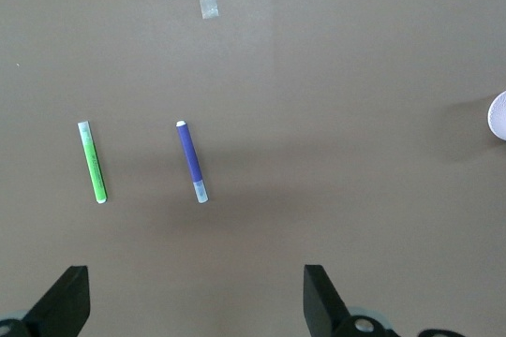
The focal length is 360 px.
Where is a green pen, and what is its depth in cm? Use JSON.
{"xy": [84, 129], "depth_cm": 55.7}
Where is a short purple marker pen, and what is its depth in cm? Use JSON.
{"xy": [183, 127], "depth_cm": 55.4}
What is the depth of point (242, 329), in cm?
61.6
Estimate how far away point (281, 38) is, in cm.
53.1
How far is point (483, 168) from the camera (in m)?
0.559
